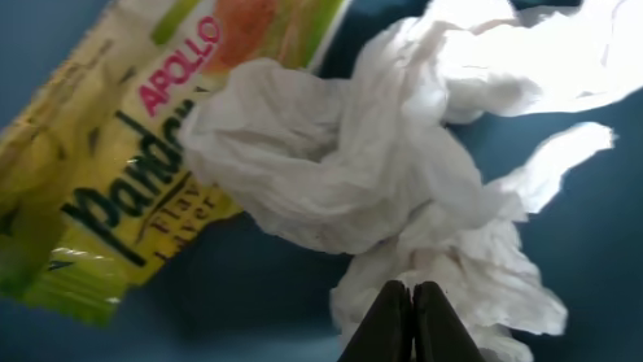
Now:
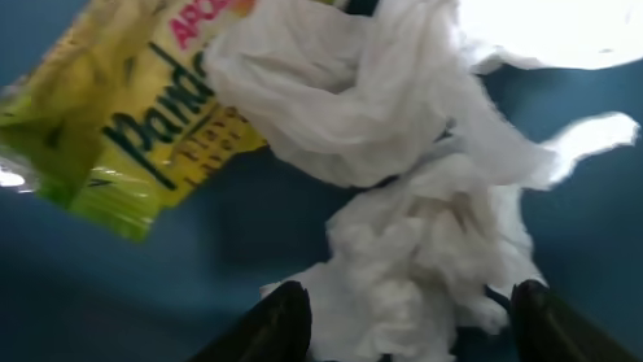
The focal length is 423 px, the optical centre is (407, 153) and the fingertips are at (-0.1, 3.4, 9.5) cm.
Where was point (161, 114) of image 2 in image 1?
[129, 186]
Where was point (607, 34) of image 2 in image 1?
[585, 77]
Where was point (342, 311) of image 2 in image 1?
out of view
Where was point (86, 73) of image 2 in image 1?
[45, 151]
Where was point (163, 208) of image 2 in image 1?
[131, 286]
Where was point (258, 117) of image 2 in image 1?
[239, 193]
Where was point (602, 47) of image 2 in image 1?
[581, 89]
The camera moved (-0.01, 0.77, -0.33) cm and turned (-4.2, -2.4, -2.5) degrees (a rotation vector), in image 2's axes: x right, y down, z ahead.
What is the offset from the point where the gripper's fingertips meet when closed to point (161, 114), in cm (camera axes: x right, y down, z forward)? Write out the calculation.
Same point in image 1: (129, 186)
Lens distortion: small
Without the rotation = (129, 186) rotated by (4.2, 2.4, 2.5) degrees = (154, 143)
Parallax in y = 143 − 114 = 29 px
Pixels from centre = 143 − 153 = -10 px
Depth = (focal length × move down − pixels from centre × move ahead) / parallax = (423 × 0.77 − (-10) × (-0.33)) / 29 = (325.71 − 3.3) / 29 = 322.41 / 29 = 11.1 cm
Right of the camera = (x − centre x) × depth / focal length = (161 − 407) × 11.1 / 423 = -6.5 cm
Down from the camera = (y − centre y) × depth / focal length = (114 − 153) × 11.1 / 423 = -1.0 cm
Offset = (right, down, depth) − fingertips = (-6.5, -1.0, 11.1) − (-0.1, 3.4, 9.5) = (-6.4, -4.4, 1.6) cm
Between the fingers? no
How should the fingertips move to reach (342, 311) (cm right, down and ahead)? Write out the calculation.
Same point in image 1: out of view, so can't triangulate
Depth by eye ≈ 10.6 cm
Right of the camera = (x − centre x) × depth / focal length = (342 − 407) × 10.6 / 423 = -1.6 cm
Down from the camera = (y − centre y) × depth / focal length = (311 − 153) × 10.6 / 423 = 4.0 cm
Offset = (right, down, depth) − fingertips = (-1.6, 4.0, 10.6) − (-0.1, 3.4, 9.5) = (-1.5, 0.6, 1.1) cm
Between the fingers? maybe
